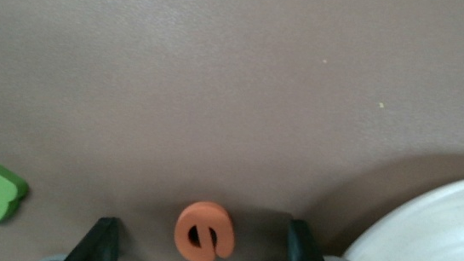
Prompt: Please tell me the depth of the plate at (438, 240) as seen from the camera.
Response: 15 centimeters

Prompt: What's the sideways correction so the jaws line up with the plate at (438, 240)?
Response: right 10 centimeters

